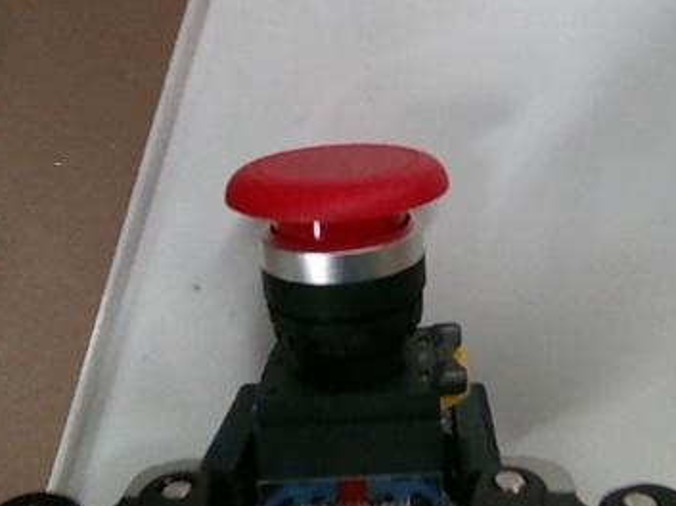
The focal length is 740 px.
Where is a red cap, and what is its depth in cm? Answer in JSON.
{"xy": [332, 198], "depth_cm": 12.1}
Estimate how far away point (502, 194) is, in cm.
16.0
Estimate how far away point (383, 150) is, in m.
0.142
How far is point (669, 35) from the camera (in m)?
0.157
